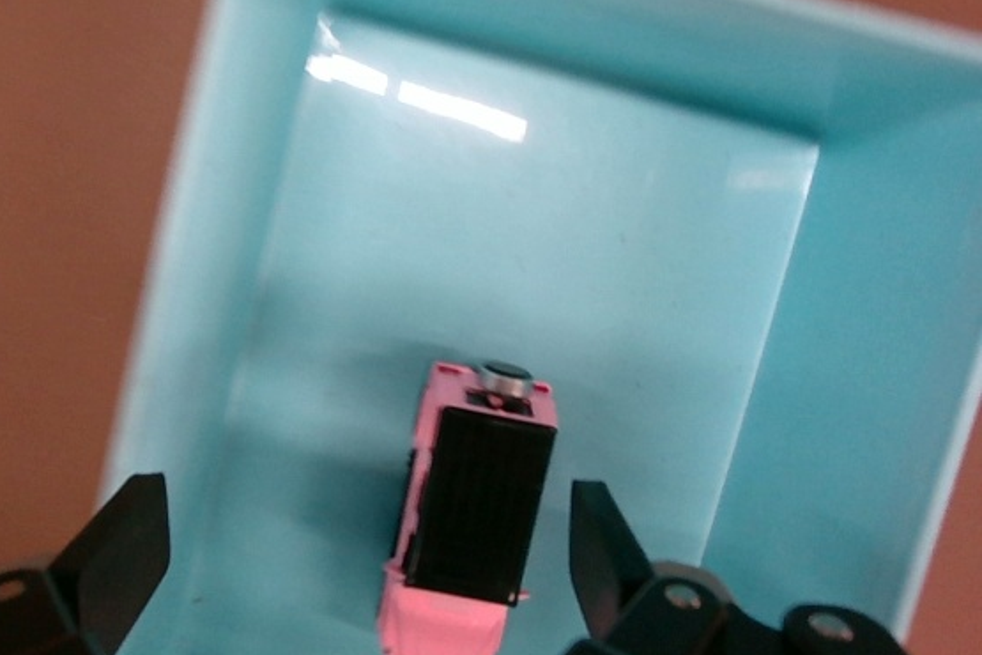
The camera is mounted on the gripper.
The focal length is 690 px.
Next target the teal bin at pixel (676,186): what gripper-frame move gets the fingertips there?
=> right by 12.1 centimeters, up by 7.0 centimeters and forward by 13.5 centimeters
